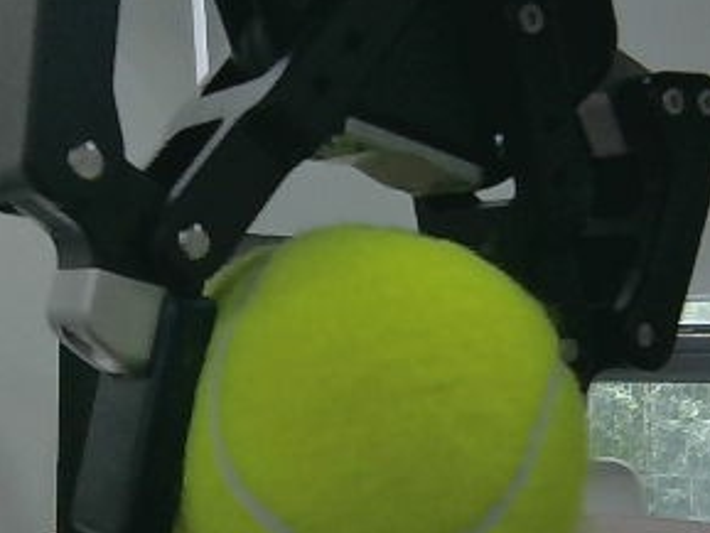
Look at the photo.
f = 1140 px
> Is the camera more than 340 millimetres away from the ball @ column 384, row 445? Return a boolean.
False
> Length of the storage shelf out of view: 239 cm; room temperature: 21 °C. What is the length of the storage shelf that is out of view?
The storage shelf is 239 cm long.
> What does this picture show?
A close-up of a bright yellow-green tennis ball between the black fingers of a gripper, with pale walls and part of a window behind it.
> What's the as-the-crow-flies distance from the ball @ column 384, row 445 to point column 600, row 293? Tell me briefly.
~100 millimetres
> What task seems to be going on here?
The gripper seems to be grasping or holding a tennis ball.
